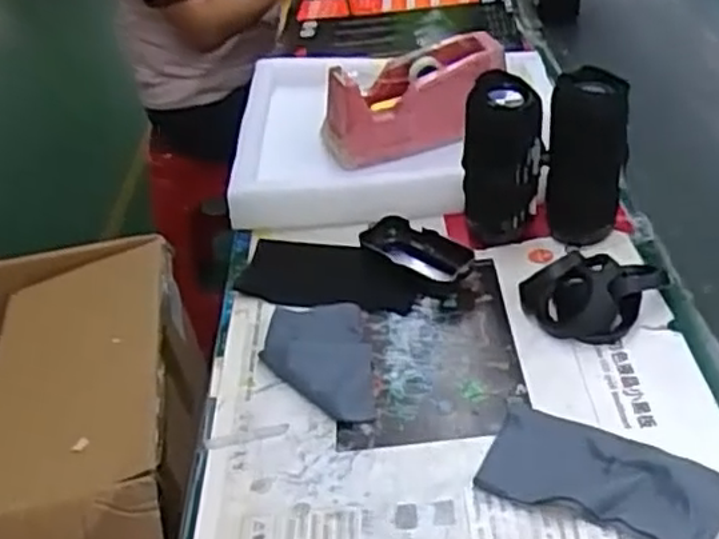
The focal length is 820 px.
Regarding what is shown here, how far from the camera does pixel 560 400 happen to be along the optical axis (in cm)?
59.5

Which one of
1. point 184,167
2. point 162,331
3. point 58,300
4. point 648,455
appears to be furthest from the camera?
point 184,167

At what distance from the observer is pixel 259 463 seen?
0.598 metres

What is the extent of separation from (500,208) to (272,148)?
1.339ft

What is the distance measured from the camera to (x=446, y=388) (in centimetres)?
63.3

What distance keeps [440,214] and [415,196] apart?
3.6cm

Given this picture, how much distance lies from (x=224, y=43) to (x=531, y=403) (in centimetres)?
107.9

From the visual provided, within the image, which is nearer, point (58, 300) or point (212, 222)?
point (58, 300)

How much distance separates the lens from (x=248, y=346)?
2.359 ft

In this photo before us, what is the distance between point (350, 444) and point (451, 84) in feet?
1.402

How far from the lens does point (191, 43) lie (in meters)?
1.485

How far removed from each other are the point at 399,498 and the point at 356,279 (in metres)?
0.240

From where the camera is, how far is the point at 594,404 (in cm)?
59.2

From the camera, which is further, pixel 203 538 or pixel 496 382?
pixel 496 382

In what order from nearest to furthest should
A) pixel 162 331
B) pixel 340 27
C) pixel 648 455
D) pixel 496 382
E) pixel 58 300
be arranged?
1. pixel 648 455
2. pixel 496 382
3. pixel 162 331
4. pixel 58 300
5. pixel 340 27

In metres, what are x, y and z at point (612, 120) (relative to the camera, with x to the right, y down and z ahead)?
(0.198, -0.116, 0.637)

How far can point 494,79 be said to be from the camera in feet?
2.326

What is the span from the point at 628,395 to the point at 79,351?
582mm

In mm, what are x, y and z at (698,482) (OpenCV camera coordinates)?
(215, 135, 517)

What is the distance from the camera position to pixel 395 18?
131.4cm

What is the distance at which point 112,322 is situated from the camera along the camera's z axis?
2.869ft

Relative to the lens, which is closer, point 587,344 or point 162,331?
point 587,344

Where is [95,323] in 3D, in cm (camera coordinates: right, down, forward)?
(-28.1, 5.8, 88.3)
